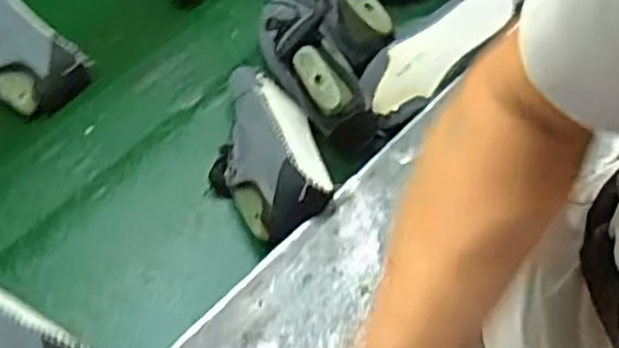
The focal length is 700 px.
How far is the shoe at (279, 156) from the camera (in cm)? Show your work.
Edges: (233, 71), (328, 206)
True size parallel to the image plane ≈ 21.5 cm
Size in pixels = sqrt((328 - 233)^2 + (206 - 71)^2) = 165 px
Depth = focal length * true size / size in pixels = 700 * 21.5 / 165 = 91.2 cm
